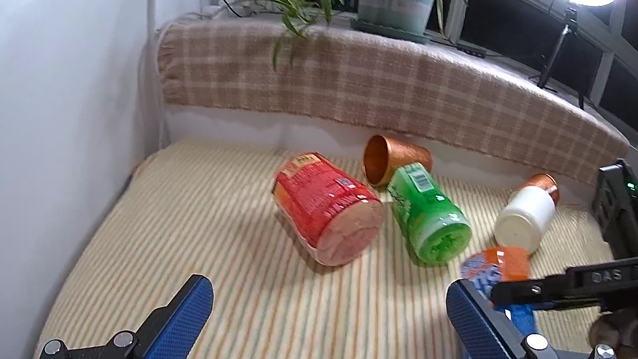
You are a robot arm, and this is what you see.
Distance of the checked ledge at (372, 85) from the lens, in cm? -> 38.9 centimeters
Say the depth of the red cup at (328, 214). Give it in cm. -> 24.7 centimeters
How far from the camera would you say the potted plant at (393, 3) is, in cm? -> 39.0 centimeters
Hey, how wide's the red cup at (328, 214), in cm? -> 7.5 centimeters
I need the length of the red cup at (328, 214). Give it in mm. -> 124 millimeters
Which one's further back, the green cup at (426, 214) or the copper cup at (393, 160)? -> The copper cup
